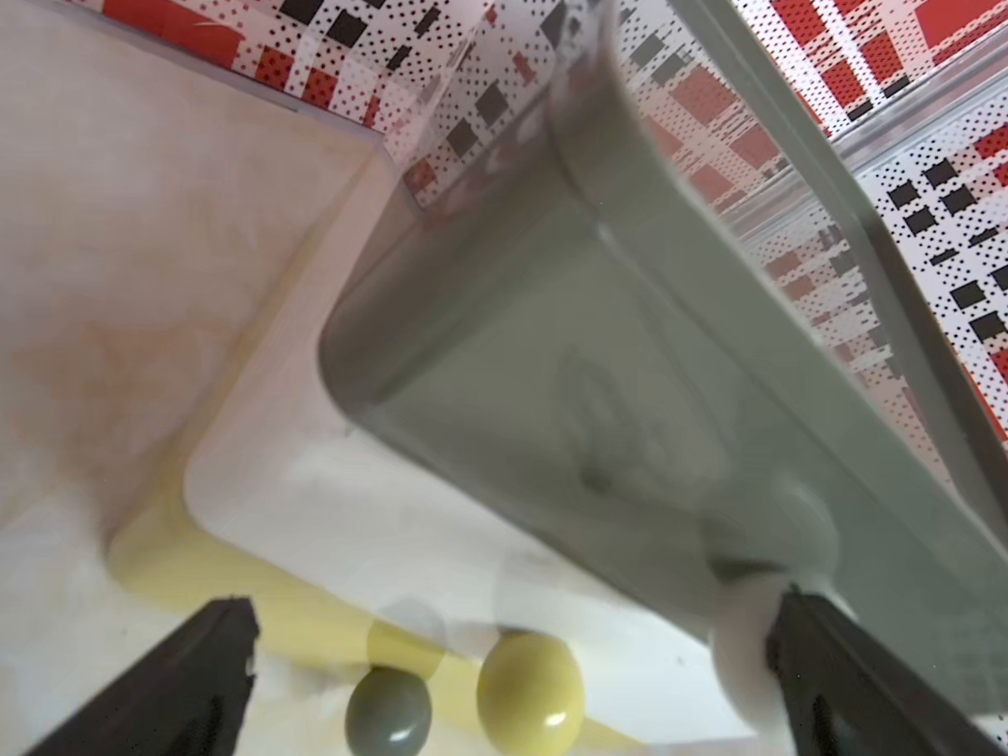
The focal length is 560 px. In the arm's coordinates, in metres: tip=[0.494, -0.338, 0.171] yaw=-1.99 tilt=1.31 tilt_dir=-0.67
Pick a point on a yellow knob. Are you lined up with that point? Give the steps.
Yellow knob: at (528, 697)
Going straight down, the gripper lands at: (185, 736)
Error right in the image ≈ 0.045 m
Error up in the image ≈ 0.002 m
Image right, in the arm's axes = (cos(yaw), sin(yaw)) = (cos(-1.99), sin(-1.99)) = (-0.407, -0.913)
Image up, in the arm's axes = (-sin(yaw), cos(yaw)) = (0.913, -0.407)
Move = error right × image right + error up × image up = 0.045 × (-0.407, -0.913) + 0.002 × (0.913, -0.407) = (-0.016, -0.042) m
New position = tip + move = (0.494, -0.338) + (-0.016, -0.042) = (0.478, -0.380) m
Distance to move = √((-0.016)² + (-0.042)²) = 0.045 m
Lined up (within 0.02 m)? 0.045 ≥ 0.02, so no
